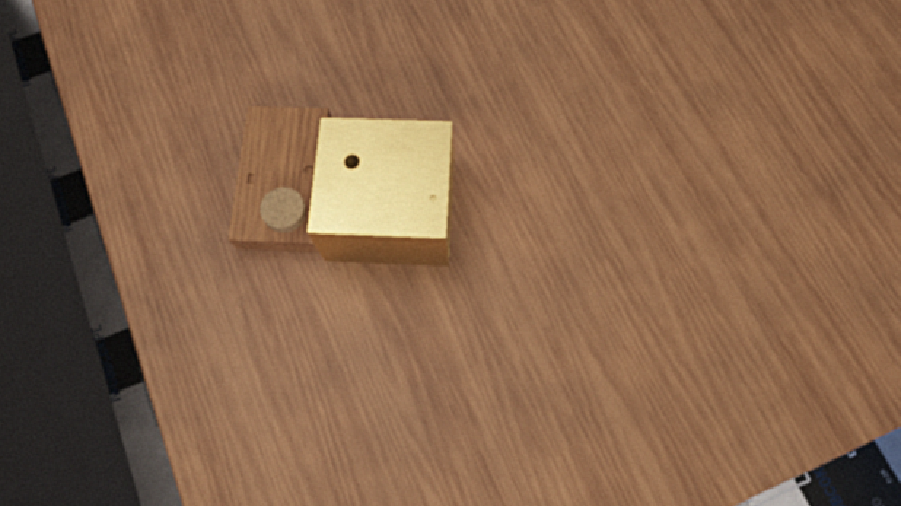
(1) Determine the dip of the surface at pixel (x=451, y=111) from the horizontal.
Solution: ~0 deg
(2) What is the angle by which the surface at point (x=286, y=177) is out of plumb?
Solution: ~90 deg
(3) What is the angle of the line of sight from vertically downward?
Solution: ~18 deg
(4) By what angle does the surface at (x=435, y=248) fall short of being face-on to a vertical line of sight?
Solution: ~90 deg
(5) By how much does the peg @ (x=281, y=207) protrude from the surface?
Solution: ~1.1 centimeters
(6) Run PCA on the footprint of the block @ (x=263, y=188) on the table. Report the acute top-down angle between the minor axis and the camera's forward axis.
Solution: ~87 deg
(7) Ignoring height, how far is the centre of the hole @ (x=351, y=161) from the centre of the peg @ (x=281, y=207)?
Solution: ~6.4 centimeters
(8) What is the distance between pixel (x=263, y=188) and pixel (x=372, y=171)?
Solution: ~10.6 centimeters
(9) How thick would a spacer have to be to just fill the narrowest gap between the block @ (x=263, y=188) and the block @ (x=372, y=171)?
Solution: ~0.5 centimeters
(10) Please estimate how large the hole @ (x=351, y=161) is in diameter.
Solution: ~1.3 centimeters
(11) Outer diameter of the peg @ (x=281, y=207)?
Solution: ~3.5 centimeters
